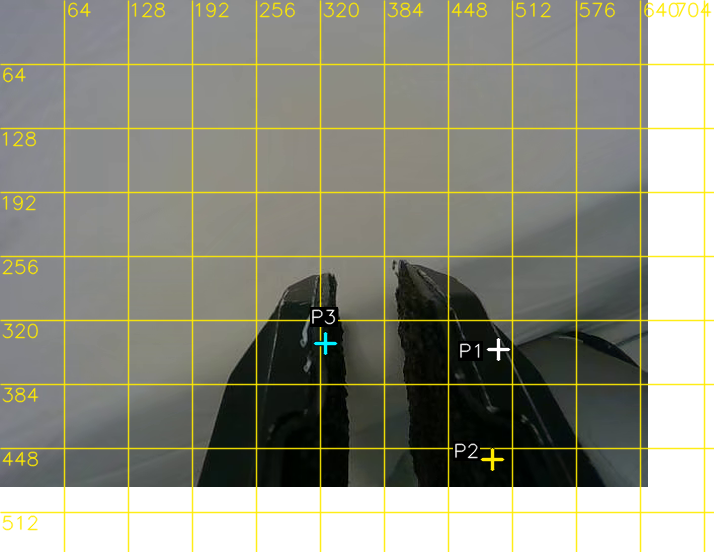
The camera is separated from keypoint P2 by 58 millimetres.
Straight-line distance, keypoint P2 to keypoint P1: 16 millimetres.
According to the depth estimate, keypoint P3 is 72 millimetres from the camera.
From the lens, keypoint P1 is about 66 millimetres away.
